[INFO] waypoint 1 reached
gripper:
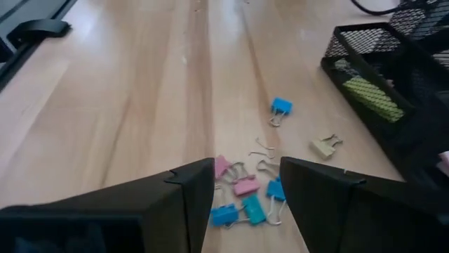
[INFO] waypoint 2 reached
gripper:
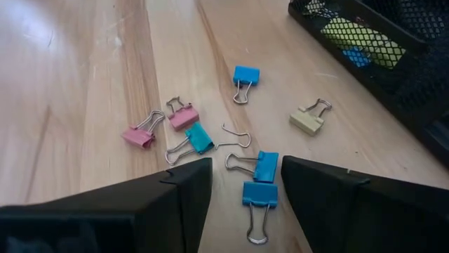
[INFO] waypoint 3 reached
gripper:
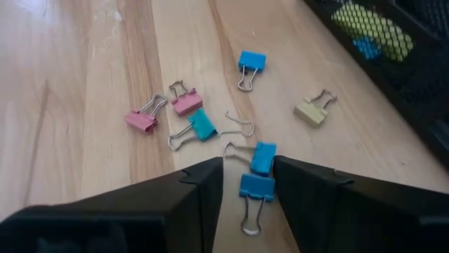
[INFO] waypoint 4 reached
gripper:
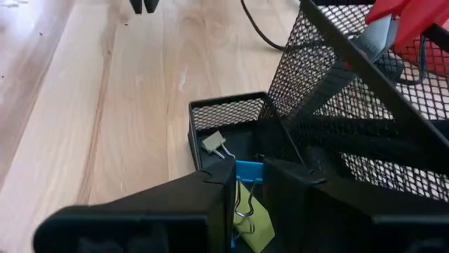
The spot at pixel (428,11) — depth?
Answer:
9.3 cm.
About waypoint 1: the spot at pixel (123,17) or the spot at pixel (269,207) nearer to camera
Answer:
The spot at pixel (269,207).
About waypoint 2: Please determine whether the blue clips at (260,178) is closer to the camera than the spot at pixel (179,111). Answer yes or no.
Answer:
Yes.
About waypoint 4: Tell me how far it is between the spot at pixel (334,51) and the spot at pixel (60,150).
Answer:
17.1 cm.
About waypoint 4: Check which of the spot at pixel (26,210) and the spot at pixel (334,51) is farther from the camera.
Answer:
The spot at pixel (26,210).
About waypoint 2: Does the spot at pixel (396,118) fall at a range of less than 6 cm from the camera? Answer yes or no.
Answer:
No.
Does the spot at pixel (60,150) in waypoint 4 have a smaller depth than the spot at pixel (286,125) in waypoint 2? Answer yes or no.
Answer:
No.
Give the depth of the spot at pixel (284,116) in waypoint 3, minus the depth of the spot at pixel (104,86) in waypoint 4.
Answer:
-6.5 cm.
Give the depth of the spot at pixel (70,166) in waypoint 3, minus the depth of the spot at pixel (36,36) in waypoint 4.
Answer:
-9.5 cm.
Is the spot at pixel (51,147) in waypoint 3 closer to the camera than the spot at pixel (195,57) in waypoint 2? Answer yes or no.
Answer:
Yes.
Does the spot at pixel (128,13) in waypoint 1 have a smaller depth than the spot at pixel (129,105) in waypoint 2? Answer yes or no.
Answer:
No.
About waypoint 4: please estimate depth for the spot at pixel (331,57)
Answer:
9.7 cm.
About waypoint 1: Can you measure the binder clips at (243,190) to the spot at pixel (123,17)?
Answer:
26.9 cm.
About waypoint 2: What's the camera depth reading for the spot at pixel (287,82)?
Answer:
14.0 cm.
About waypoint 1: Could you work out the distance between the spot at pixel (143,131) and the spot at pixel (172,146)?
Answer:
2.8 cm.
